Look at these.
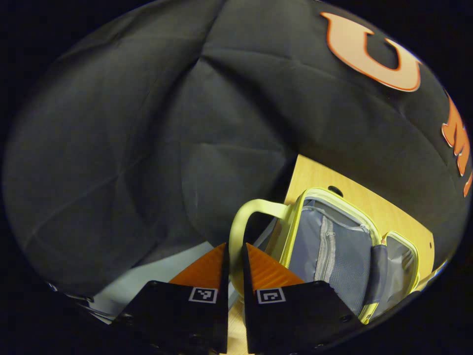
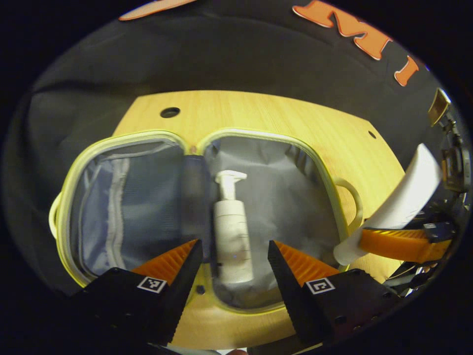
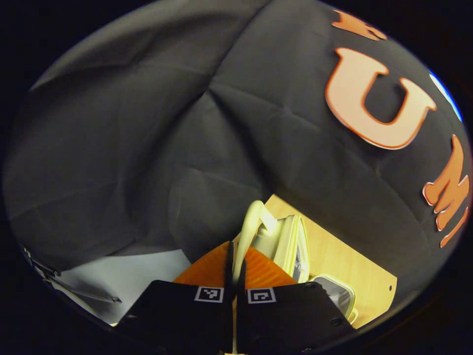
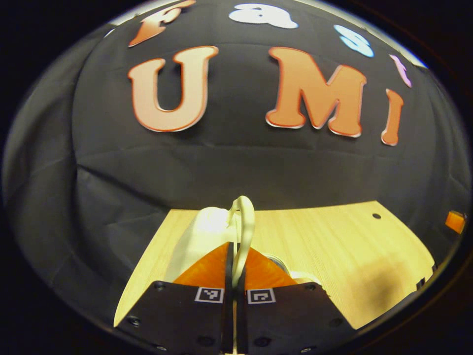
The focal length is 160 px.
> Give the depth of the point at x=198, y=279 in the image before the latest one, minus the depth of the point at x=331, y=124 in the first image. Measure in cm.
-28.1 cm.
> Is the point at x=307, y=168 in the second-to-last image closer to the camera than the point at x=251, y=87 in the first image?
No.
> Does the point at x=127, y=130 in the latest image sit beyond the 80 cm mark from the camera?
No.
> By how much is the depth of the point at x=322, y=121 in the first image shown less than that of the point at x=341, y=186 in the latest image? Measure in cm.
26.2 cm.
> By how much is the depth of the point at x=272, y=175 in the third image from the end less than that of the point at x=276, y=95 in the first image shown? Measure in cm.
9.5 cm.
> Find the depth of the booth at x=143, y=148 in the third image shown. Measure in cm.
42.9 cm.
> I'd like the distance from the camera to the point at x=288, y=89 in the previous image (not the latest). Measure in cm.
40.3 cm.
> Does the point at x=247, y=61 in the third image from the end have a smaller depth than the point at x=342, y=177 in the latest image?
Yes.
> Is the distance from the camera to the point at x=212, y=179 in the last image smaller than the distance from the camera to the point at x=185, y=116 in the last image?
No.
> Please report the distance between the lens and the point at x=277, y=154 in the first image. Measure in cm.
50.8 cm.
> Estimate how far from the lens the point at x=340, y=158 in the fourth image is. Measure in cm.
55.4 cm.
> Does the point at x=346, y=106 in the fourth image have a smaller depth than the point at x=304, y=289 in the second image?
No.
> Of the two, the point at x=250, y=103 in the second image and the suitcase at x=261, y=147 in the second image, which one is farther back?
The point at x=250, y=103 in the second image.
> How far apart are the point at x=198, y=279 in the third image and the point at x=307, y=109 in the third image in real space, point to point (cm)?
52.8 cm.
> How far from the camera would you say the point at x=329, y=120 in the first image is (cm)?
35.6 cm.
